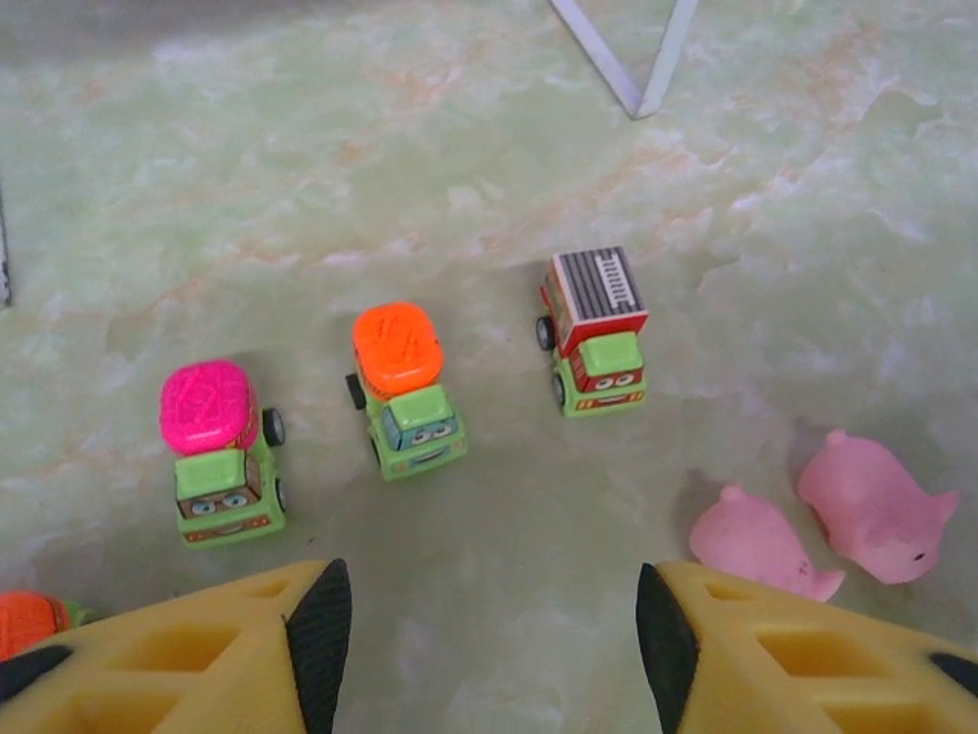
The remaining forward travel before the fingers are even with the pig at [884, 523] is 68 millimetres.
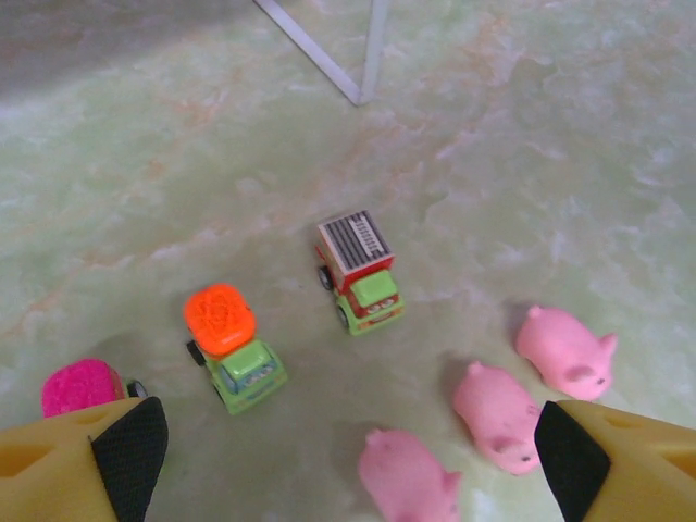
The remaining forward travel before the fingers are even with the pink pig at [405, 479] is 34 millimetres.
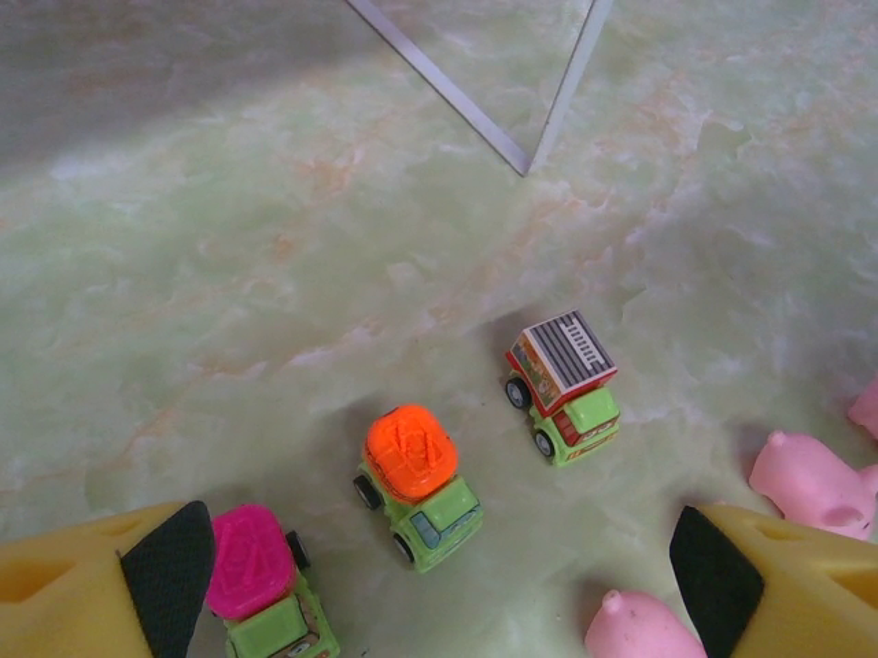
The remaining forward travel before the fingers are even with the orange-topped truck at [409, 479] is 56 millimetres.
